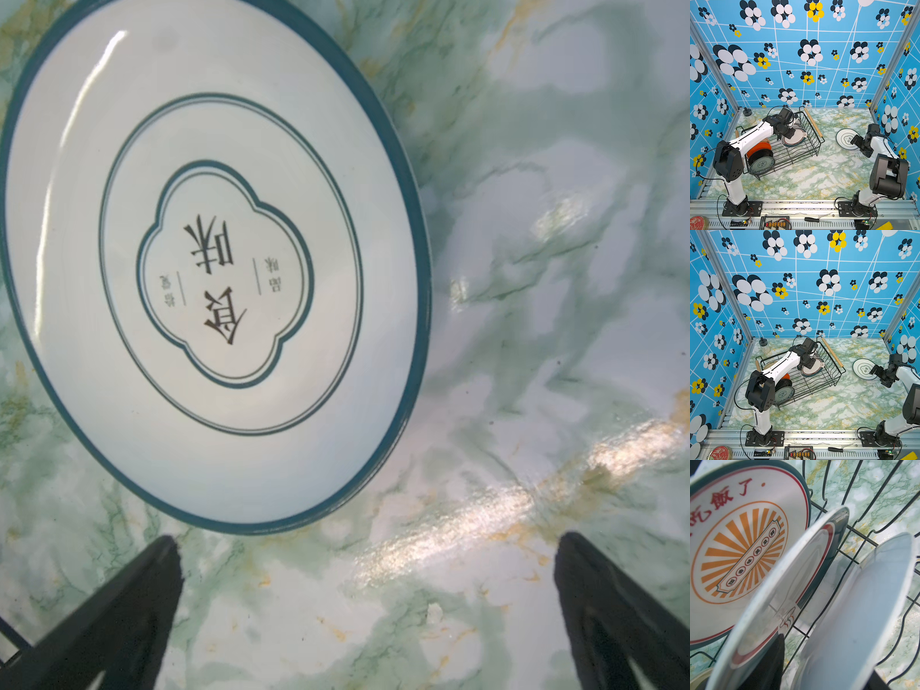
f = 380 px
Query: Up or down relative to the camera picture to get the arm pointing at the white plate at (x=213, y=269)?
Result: up
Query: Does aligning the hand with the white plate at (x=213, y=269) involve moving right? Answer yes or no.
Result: No
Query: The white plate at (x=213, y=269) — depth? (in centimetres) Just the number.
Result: 14.7
